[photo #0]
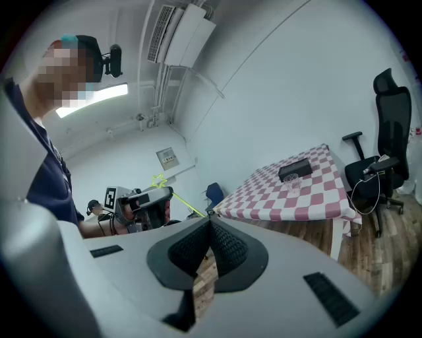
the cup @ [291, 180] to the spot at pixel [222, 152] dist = 1.56 meters.
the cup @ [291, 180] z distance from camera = 0.46 meters.
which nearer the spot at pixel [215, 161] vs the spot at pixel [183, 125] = The spot at pixel [215, 161].
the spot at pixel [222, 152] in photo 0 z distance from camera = 1.96 meters.
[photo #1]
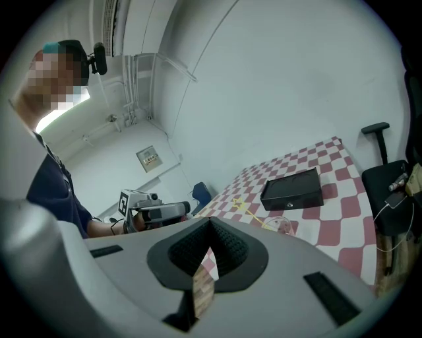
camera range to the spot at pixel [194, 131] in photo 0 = 2.36 meters.
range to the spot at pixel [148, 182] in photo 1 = 2.10 meters.
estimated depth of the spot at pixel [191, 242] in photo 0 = 0.07 meters.
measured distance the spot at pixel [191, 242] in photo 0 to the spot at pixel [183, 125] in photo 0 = 2.89 meters.
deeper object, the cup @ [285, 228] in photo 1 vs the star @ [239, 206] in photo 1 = The star.
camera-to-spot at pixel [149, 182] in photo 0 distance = 2.15 meters.
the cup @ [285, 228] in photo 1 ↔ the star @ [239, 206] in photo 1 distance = 0.35 meters.
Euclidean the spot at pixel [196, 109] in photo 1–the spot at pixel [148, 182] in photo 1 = 1.90 meters.
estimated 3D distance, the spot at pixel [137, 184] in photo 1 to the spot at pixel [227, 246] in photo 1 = 2.53 meters.
